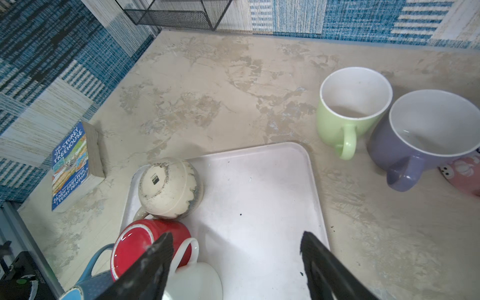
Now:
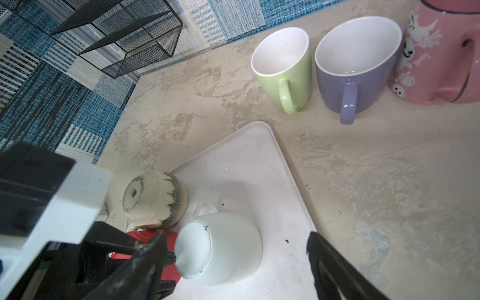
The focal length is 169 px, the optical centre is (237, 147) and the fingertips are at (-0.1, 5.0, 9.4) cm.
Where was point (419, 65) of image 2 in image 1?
out of view
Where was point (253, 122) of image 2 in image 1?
[290, 142]
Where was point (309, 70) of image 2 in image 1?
[375, 121]
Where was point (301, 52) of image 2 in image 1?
[377, 103]
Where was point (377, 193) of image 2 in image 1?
[398, 259]
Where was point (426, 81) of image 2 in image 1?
out of view
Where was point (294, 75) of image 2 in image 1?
[363, 124]
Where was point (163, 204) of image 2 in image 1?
[184, 200]
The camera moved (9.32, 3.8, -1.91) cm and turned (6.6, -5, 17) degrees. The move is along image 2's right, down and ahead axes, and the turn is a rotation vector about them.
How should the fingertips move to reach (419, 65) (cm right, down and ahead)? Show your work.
Same point in image 1: out of view, so can't triangulate
Estimated depth: about 18.2 cm
Right of the camera: about 19.7 cm
Down from the camera: about -8.4 cm
From the fingertips = (right, down, depth) - fingertips = (19.7, -8.4, 18.2) - (-0.1, 5.0, 9.4) = (19.8, -13.4, 8.8) cm
Between the fingers? no
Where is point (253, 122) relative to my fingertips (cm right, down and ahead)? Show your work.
Same point in image 1: (290, 142)
Lens distortion: small
Corrected for the turn = (290, 142) rotated by (-6.6, 5, -17) degrees = (305, 143)
Disparity in x = 305 - 253 = 52 px
Pixels from centre = 305 - 237 = 68 px
Depth = (focal length * move right - pixels from centre * move ahead) / disparity = (169 * 9.32 - 68 * (-1.91)) / 52 = (1575.08 - (-129.88)) / 52 = 1704.96 / 52 = 32.8 cm
Right of the camera: about 3.1 cm
Down from the camera: about -4.5 cm
From the fingertips = (right, down, depth) - fingertips = (3.1, -4.5, 32.8) - (-0.1, 5.0, 9.4) = (3.2, -9.5, 23.4) cm
Between the fingers? no
